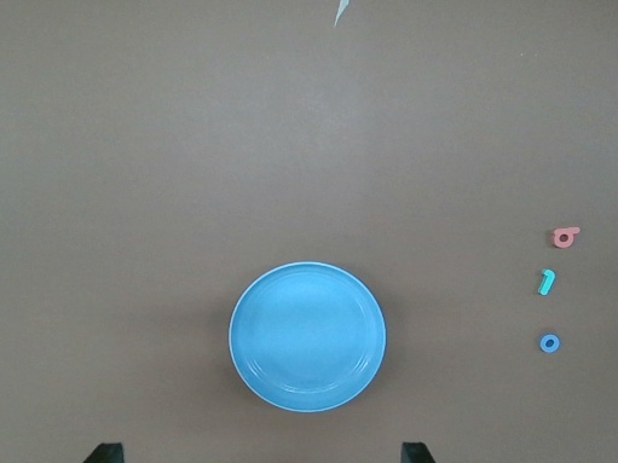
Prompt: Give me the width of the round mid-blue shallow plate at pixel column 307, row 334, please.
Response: Roughly 19.6 centimetres.

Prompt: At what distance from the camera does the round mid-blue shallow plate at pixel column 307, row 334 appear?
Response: 61.1 centimetres from the camera.

